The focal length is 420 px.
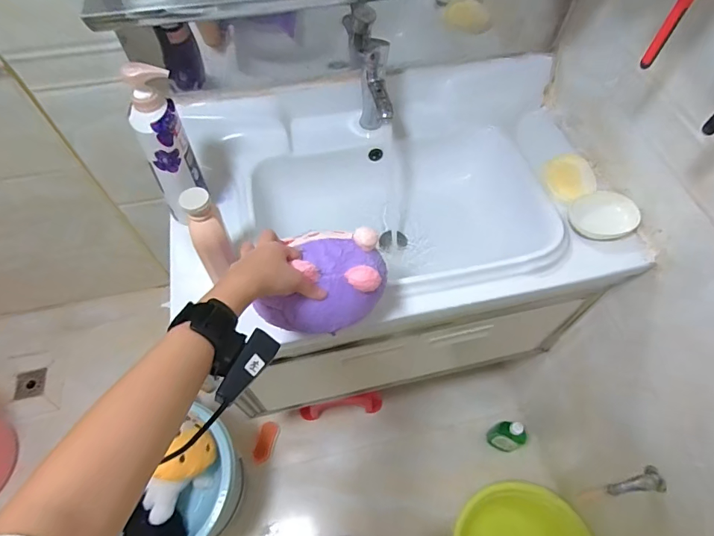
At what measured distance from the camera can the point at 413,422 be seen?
4.043 ft

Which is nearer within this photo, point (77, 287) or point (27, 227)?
point (27, 227)

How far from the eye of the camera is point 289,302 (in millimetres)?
503

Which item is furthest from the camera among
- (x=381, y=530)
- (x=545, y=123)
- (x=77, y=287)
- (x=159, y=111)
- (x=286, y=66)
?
(x=77, y=287)

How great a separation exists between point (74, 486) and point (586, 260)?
2.370 ft

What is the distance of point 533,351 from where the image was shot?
1153 millimetres

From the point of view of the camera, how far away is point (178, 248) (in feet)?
2.315

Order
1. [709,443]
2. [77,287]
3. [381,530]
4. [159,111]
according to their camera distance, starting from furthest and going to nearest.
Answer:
[77,287], [381,530], [709,443], [159,111]

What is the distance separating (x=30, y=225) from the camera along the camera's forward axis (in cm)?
116.1

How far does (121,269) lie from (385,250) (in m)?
0.930

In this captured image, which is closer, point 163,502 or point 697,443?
point 697,443

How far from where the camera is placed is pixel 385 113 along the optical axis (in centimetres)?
70.4

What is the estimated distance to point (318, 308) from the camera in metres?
0.513

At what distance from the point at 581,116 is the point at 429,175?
1.037 feet

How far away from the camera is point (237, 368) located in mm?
371

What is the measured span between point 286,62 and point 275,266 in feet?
2.616

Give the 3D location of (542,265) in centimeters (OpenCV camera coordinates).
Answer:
(30.5, -0.5, 68.4)

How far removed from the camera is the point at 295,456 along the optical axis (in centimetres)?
122.1

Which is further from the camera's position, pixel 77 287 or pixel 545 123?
pixel 77 287

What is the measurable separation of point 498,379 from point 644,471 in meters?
0.484

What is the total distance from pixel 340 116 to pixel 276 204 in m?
0.221

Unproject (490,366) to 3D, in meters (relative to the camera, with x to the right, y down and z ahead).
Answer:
(0.414, 0.305, 1.293)

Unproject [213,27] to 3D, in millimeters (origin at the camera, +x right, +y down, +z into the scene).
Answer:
(-315, -528, 929)
